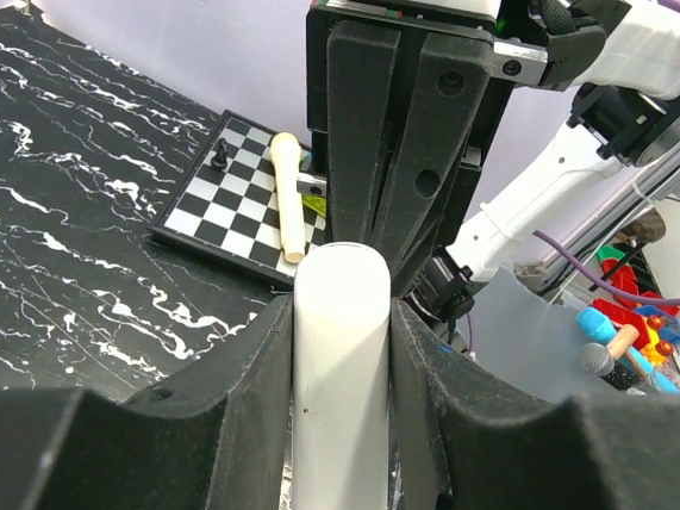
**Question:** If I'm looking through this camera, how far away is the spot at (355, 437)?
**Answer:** 13.1 centimetres.

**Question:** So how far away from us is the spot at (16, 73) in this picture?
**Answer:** 65.6 centimetres.

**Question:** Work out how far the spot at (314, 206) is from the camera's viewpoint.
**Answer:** 69.1 centimetres.

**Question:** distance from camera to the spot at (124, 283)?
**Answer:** 51.2 centimetres.

